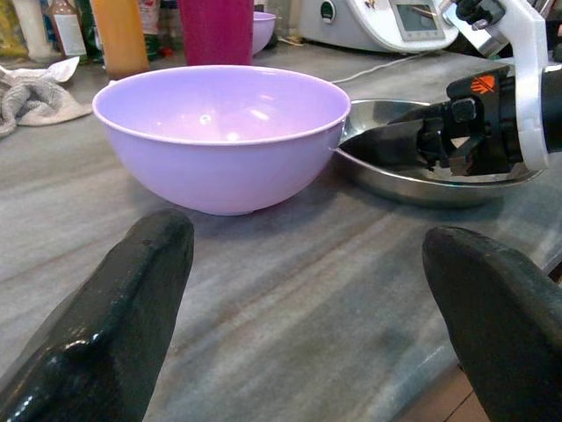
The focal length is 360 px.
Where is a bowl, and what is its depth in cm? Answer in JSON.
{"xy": [212, 162], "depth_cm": 15.6}
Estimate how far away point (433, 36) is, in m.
0.663
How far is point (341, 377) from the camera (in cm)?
13.4
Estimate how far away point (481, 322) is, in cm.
7.5
